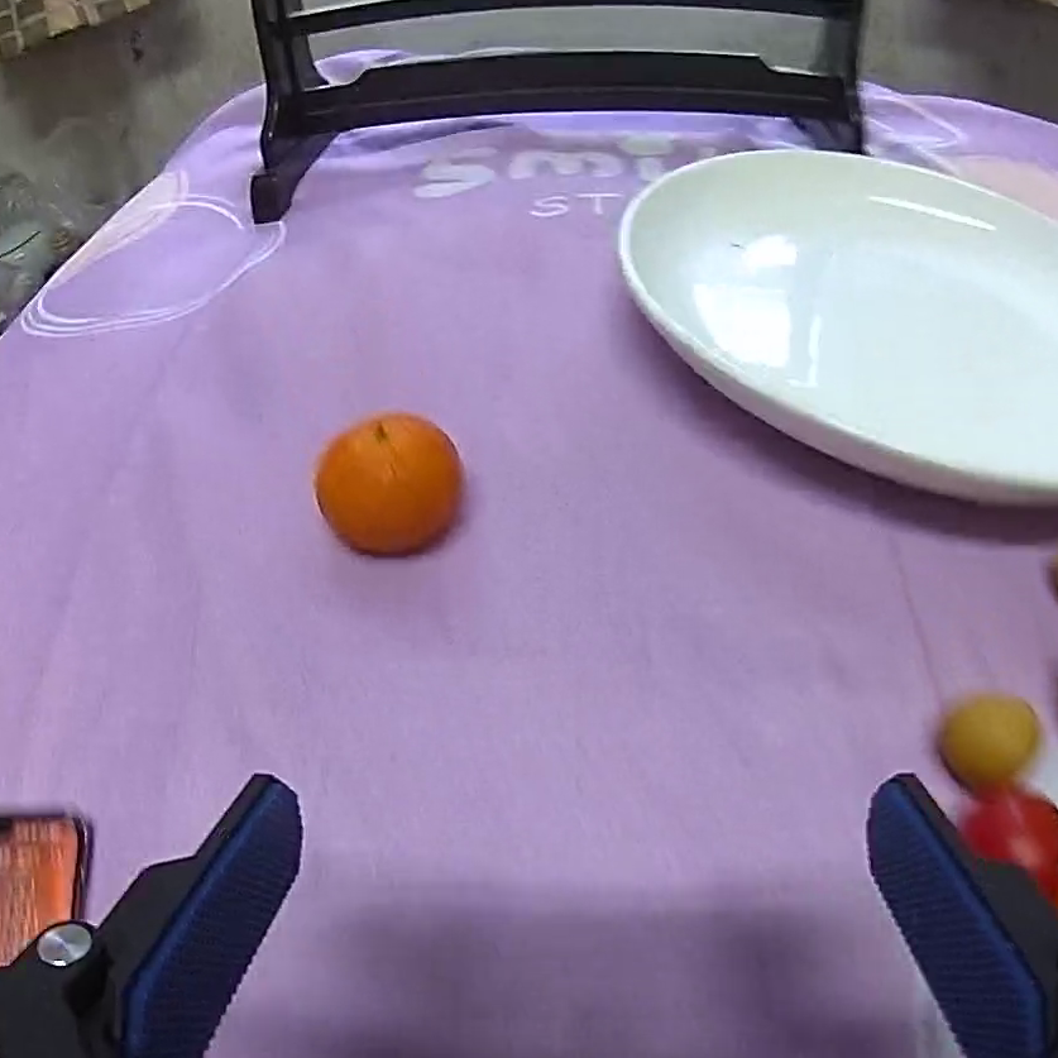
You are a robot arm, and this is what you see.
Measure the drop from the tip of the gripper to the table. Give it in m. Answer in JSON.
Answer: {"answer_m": 0.053}
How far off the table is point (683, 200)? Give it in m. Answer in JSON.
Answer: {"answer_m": 0.020}
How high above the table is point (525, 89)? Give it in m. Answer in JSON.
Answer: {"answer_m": 0.031}
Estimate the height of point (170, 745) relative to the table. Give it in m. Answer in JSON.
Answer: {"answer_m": 0.000}
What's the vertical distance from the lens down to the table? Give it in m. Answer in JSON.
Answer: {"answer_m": 0.178}
